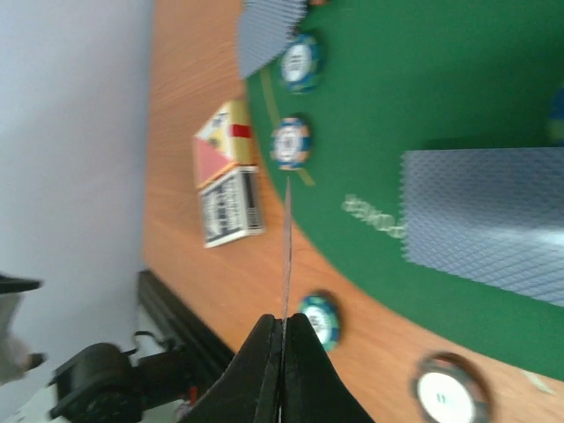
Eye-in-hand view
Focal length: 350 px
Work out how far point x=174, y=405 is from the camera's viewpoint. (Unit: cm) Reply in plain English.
From the lens, point x=174, y=405 is about 44.8 centimetres away.
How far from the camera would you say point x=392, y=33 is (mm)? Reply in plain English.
From the lens, point x=392, y=33 is about 202 millimetres away.
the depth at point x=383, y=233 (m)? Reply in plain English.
The camera sees point x=383, y=233 at a depth of 0.208 metres.
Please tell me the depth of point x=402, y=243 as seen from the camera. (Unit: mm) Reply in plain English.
The depth of point x=402, y=243 is 198 millimetres.
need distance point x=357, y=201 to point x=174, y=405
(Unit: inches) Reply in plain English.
Measured point to point, point x=357, y=201 and point x=174, y=405 are 15.5 inches apart.
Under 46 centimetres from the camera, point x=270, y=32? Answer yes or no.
Yes.
